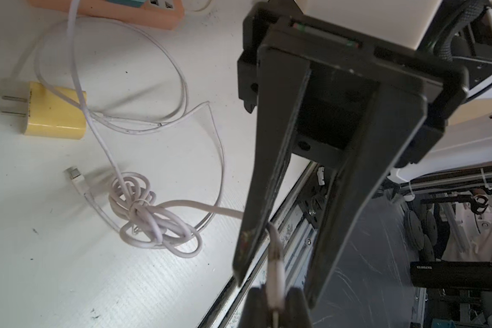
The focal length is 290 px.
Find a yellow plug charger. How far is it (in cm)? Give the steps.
Location: (56, 119)
Endpoints: (30, 135), (56, 96)
Span in the image = sqrt((56 - 30)^2 + (135 - 96)^2) = 47 px
Actual span: about 3.8 cm
Distance = focal length * actual span / span in the image = 290 * 3.8 / 47 = 23.4 cm
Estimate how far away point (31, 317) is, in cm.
22.6
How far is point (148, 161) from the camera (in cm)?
32.4
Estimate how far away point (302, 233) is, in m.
0.491
